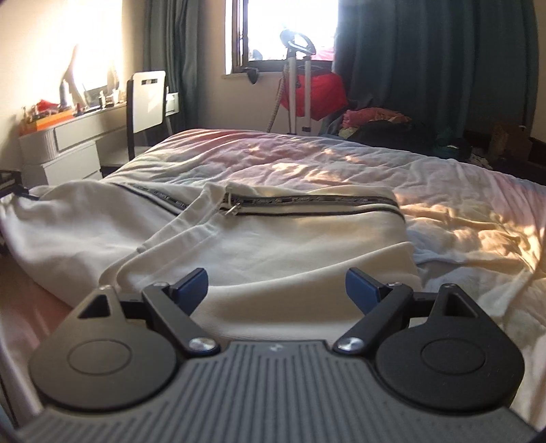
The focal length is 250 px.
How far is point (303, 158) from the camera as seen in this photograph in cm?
58.6

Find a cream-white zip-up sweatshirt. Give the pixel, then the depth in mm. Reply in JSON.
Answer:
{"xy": [259, 258], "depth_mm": 249}

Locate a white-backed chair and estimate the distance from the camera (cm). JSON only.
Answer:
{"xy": [148, 99], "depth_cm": 123.2}

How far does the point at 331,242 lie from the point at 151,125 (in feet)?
4.826

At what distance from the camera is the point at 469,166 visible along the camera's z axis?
0.561m

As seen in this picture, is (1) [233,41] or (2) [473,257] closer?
(2) [473,257]

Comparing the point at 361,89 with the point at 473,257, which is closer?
the point at 473,257

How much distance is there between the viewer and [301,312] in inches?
7.28

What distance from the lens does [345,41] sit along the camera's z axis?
1267mm

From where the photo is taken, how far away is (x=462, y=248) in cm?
30.3

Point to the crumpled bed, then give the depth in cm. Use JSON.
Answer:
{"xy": [443, 190], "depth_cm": 45.8}

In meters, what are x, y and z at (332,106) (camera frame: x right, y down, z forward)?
(0.296, -0.570, 1.279)

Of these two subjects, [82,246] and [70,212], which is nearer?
[82,246]

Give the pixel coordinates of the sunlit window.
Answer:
(290, 30)

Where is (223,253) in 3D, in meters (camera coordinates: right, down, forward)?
(-0.056, 0.044, 0.257)

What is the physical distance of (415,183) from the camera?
0.482m

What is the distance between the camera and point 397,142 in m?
1.027

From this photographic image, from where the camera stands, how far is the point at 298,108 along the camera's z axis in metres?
1.304

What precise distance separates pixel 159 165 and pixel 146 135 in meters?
1.638

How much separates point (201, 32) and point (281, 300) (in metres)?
2.051

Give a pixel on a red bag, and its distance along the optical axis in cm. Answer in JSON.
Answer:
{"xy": [320, 91], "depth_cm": 123.0}

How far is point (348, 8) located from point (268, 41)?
0.668 metres
